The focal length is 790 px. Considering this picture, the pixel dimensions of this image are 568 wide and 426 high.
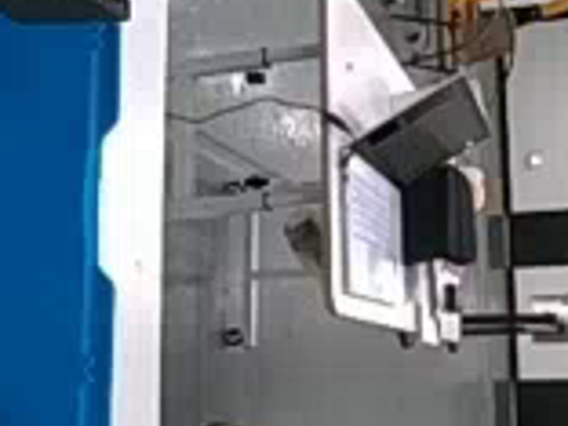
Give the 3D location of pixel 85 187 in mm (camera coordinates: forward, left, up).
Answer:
(446, 103, 13)

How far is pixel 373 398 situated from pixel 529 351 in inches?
187.77

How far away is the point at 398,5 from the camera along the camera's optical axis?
4787 millimetres

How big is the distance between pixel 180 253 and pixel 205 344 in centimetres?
32.1

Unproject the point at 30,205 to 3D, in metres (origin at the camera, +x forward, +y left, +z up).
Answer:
(0.448, 0.132, 0.004)

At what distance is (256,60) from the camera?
145.9cm

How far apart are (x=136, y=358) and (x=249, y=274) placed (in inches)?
77.12

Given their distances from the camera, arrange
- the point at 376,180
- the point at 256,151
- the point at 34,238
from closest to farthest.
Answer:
the point at 34,238
the point at 376,180
the point at 256,151

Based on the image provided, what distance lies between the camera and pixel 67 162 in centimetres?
45.0

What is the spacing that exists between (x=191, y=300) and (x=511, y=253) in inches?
258.93

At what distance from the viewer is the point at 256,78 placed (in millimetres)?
1466

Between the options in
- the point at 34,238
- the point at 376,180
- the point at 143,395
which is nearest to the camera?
the point at 34,238

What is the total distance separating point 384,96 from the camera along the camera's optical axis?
1628mm

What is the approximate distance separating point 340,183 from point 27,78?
83.7 centimetres

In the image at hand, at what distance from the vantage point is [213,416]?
244.7cm

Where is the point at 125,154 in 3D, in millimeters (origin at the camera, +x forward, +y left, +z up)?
(609, 113, 42)

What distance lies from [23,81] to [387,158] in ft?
3.331

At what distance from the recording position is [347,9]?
55.98 inches

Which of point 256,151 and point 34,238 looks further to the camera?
point 256,151

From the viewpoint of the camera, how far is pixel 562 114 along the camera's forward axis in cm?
797.9

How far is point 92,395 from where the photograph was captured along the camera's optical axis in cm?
42.7

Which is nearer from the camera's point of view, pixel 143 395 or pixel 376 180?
pixel 143 395
